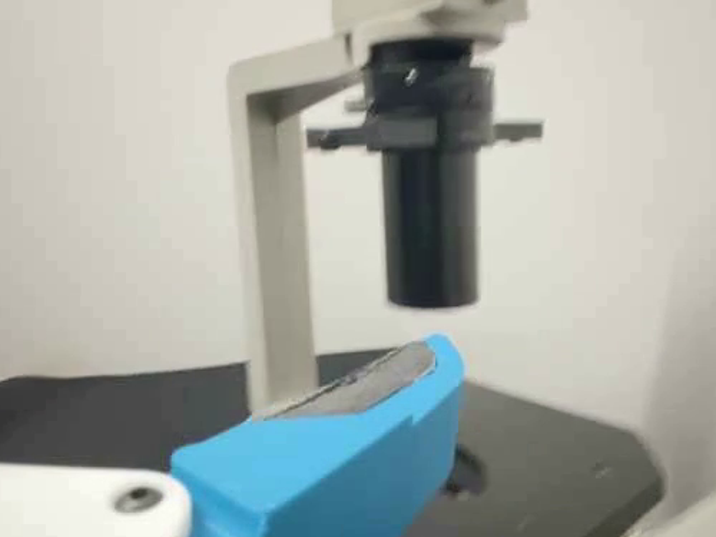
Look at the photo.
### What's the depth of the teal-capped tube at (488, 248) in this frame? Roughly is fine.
I don't see a teal-capped tube.

### how far away is the spot at (658, 29) from the spot at (119, 73)
Roughly is fine.
89 cm

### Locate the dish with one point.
No dish in view, so I can't say.

### Find the condenser tube. Give the pixel, then the depth in cm.
(431, 229), 27 cm

### Give the pixel coordinates of the stage.
(539, 489)

